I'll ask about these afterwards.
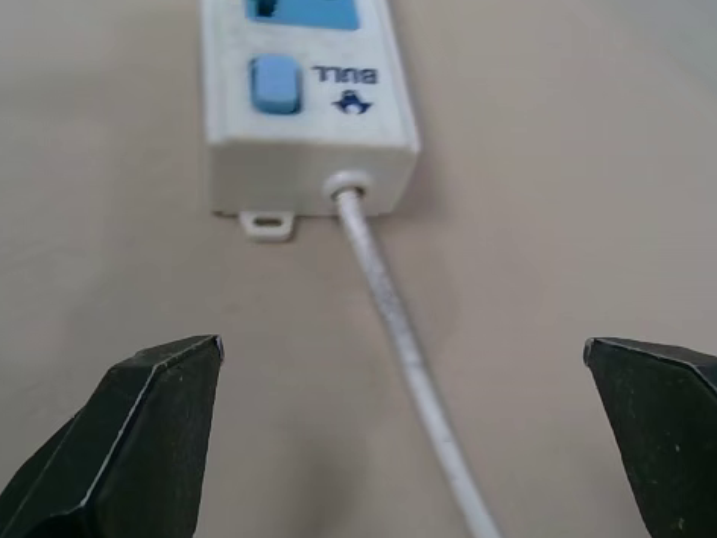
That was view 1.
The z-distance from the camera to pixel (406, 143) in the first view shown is 166 mm.
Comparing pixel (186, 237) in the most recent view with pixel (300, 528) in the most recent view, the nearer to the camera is pixel (300, 528) in the most recent view.
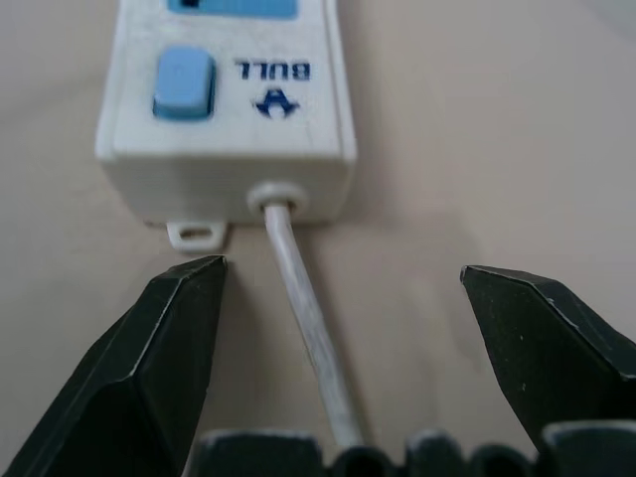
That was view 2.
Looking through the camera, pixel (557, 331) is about 67 mm away.
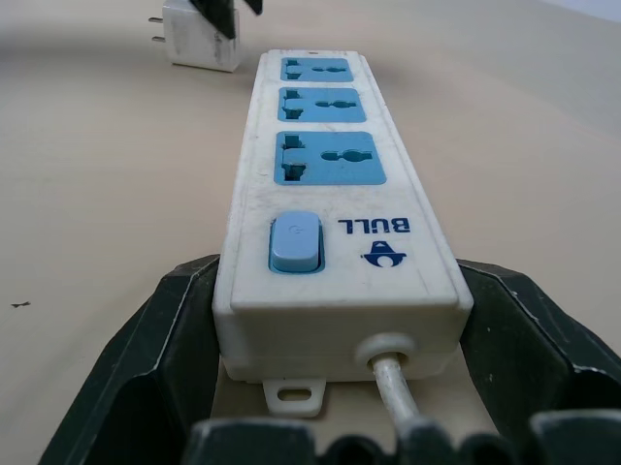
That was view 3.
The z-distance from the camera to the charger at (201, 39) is 236 mm.
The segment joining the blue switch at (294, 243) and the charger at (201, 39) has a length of 207 mm.
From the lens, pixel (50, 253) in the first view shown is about 157 mm away.
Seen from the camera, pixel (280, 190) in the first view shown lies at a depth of 172 mm.
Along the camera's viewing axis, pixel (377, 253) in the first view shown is 176 mm out.
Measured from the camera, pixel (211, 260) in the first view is 170 mm away.
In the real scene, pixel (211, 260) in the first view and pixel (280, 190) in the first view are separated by 28 mm, point to point.
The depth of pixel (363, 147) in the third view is 123 mm.
